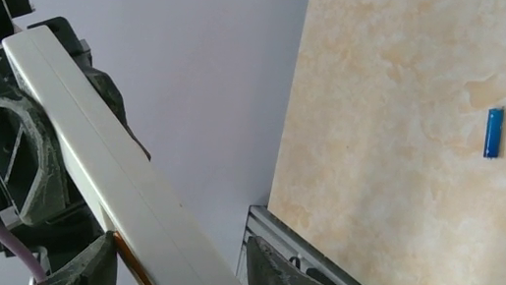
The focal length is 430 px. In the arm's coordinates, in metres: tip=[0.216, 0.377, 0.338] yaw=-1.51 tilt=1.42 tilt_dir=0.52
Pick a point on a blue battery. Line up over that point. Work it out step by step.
Blue battery: at (496, 112)
Spot straight below the gripper: right of the image
Gap right in the image ≈ -0.089 m
Gap up in the image ≈ 0.130 m
Image right, in the arm's axes = (cos(yaw), sin(yaw)) = (cos(-1.51), sin(-1.51)) = (0.061, -0.998)
Image up, in the arm's axes = (-sin(yaw), cos(yaw)) = (0.998, 0.061)
Move = gap right × image right + gap up × image up = -0.089 × (0.061, -0.998) + 0.130 × (0.998, 0.061) = (0.124, 0.097) m
New position = tip + move = (0.216, 0.377) + (0.124, 0.097) = (0.340, 0.474) m
Length of the move = √(0.124² + 0.097²) = 0.157 m
Lined up before moving (within 0.02 m)? 0.157 ≥ 0.02, so no
